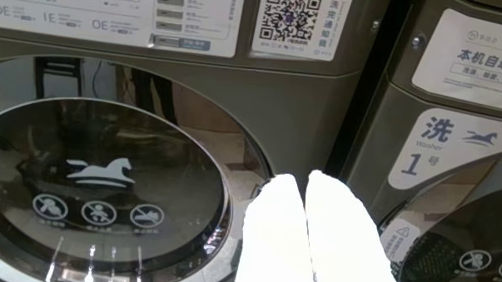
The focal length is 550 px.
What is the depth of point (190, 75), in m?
0.66
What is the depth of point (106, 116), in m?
0.72
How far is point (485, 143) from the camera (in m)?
0.73
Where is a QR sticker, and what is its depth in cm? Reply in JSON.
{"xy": [302, 13], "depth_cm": 61.1}
